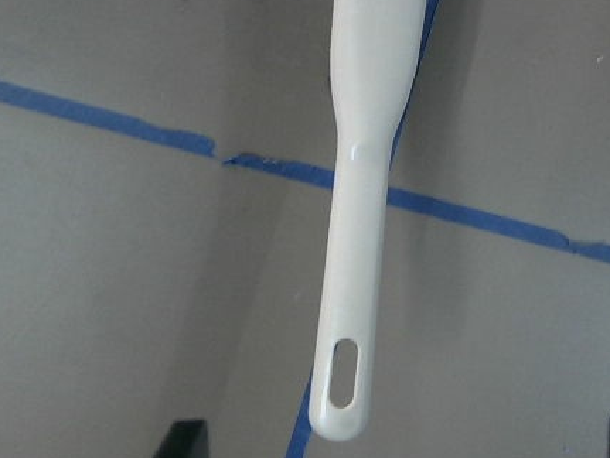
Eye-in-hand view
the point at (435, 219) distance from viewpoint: 33.9 centimeters.
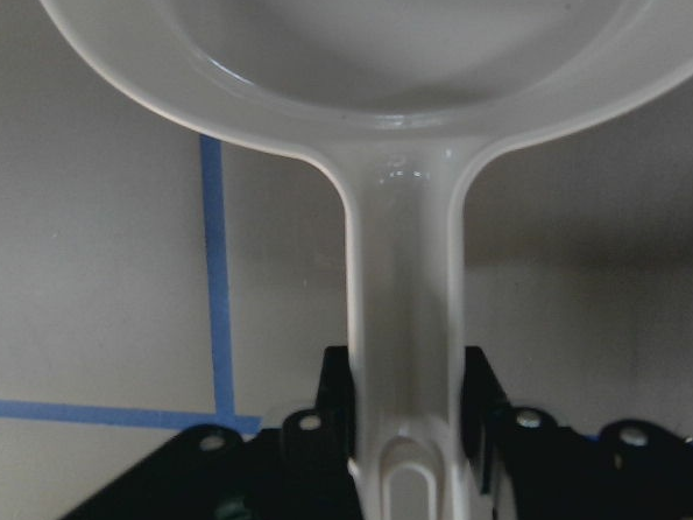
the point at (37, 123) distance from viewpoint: 25.6 centimeters.
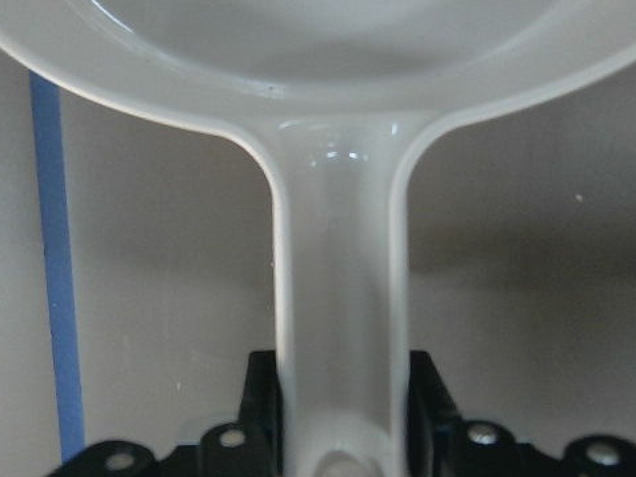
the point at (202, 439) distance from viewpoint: 11.1 centimeters.
